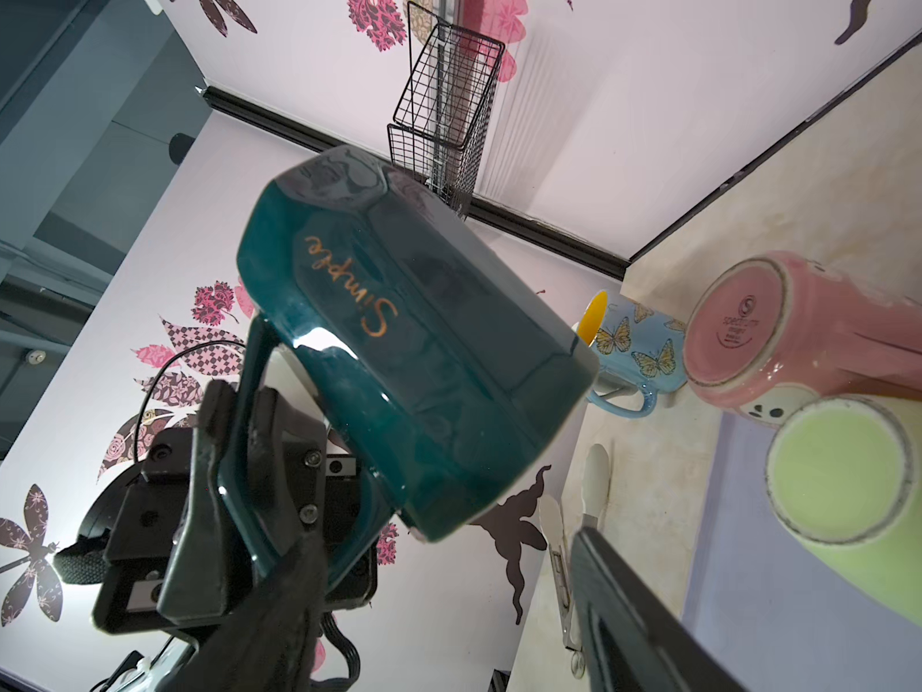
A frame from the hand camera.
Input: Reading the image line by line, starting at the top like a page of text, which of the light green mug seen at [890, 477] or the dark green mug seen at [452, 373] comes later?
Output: the light green mug
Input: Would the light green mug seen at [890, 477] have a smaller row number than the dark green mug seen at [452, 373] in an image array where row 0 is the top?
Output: no
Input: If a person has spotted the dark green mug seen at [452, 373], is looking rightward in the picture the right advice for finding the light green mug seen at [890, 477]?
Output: yes
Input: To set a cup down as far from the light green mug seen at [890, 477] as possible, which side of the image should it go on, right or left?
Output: left
